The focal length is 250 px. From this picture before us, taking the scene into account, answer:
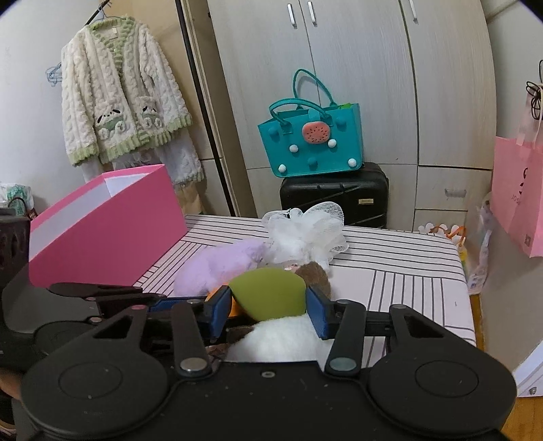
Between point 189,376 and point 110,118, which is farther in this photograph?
point 110,118

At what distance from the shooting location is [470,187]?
2.481 feet

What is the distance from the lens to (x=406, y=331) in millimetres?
67

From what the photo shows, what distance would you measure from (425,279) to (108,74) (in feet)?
3.79

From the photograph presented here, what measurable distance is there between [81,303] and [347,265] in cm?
24.5

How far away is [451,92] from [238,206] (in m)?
1.15

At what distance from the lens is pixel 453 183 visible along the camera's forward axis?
783mm

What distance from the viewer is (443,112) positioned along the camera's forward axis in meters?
0.66

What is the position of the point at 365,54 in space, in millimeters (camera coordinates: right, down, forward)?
(334, -615, 649)

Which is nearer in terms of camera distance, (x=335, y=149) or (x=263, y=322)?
(x=263, y=322)

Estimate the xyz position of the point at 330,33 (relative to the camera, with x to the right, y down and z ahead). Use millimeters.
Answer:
(215, -690, 643)

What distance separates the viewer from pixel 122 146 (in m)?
0.83

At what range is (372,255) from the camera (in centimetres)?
25.9

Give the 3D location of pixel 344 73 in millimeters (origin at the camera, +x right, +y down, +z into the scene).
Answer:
(269, -559, 718)

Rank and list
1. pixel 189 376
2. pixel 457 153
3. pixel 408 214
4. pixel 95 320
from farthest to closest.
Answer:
pixel 408 214 → pixel 457 153 → pixel 95 320 → pixel 189 376

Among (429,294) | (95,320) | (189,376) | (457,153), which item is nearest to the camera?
(189,376)

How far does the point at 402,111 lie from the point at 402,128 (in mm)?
61

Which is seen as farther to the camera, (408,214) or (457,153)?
(408,214)

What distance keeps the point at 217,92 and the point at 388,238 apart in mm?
1124

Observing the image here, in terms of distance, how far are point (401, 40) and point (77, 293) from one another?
1010 mm

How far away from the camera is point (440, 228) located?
889 millimetres

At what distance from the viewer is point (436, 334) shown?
65 millimetres

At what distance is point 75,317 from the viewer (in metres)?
0.12
